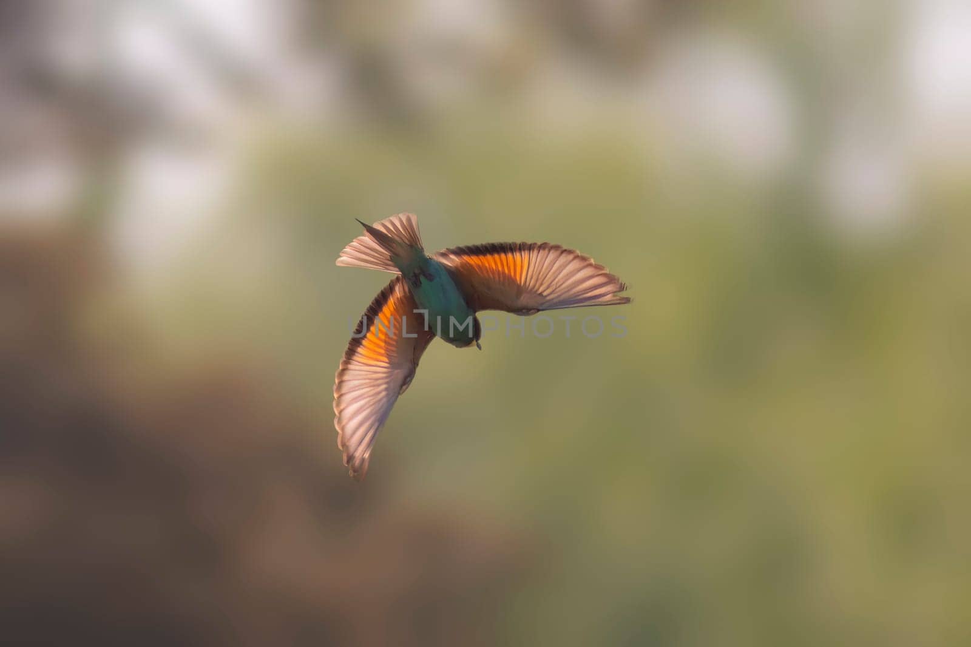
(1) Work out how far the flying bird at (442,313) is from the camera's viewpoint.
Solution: 1.193 m
